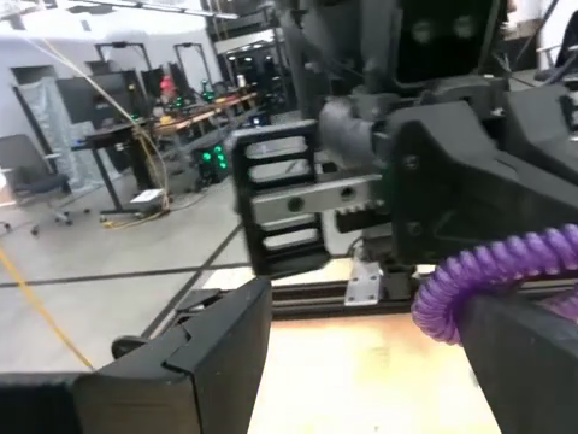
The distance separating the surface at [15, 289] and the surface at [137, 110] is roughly 7 ft.
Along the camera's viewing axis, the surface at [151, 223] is 13 ft out.
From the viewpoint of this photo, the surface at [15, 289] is 11 ft away.
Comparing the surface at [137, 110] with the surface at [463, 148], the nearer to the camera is the surface at [463, 148].
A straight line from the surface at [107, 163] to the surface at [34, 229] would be 4 ft long.
